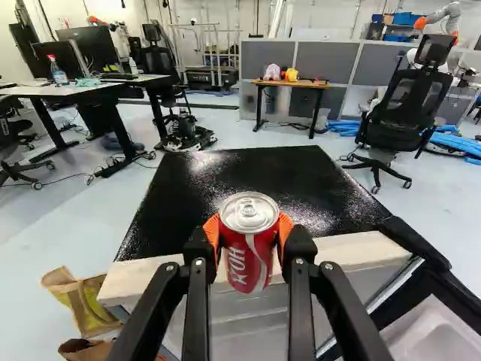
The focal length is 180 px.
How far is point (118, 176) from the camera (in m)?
1.837
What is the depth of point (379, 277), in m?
0.301
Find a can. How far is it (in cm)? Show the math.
Pixel: (249, 213)
Edges: (222, 242), (273, 242)
Apparent size = 273 - 222 = 51 px
Actual size ≈ 4.7 cm
Depth = focal length · actual size / apparent size = 180 · 4.7 / 51 = 16.6 cm
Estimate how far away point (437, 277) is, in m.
0.243
